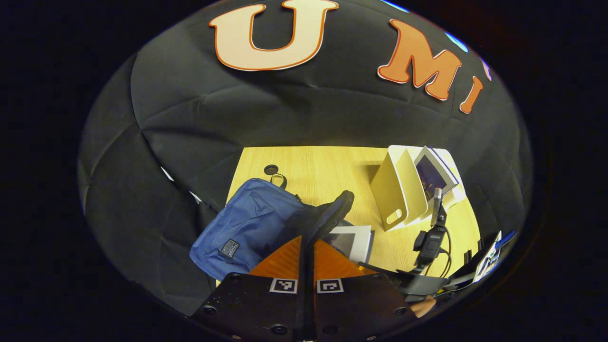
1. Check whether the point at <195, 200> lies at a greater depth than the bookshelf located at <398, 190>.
yes
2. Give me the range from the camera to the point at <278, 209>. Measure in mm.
373 millimetres
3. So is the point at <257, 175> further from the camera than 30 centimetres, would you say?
yes
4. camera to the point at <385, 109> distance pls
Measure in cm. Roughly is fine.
44 centimetres
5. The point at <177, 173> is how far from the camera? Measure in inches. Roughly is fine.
21 inches
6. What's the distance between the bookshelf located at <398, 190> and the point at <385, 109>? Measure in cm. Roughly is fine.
32 centimetres
